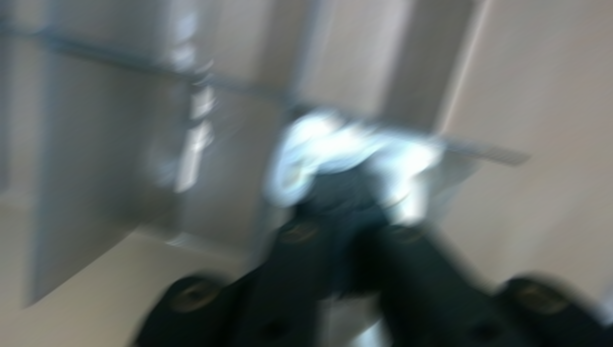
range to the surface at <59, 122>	8.4 centimeters
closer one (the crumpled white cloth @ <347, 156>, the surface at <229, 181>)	the crumpled white cloth @ <347, 156>
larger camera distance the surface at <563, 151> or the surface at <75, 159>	the surface at <563, 151>
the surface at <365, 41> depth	11.6 centimeters
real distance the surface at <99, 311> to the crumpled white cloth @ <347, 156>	9.0 centimeters
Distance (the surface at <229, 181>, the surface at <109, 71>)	5.7 centimeters
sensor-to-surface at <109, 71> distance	9.7 centimeters
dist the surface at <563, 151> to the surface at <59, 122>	17.0 centimeters
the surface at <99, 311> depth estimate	9.5 centimeters
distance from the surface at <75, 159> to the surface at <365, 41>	10.4 centimeters
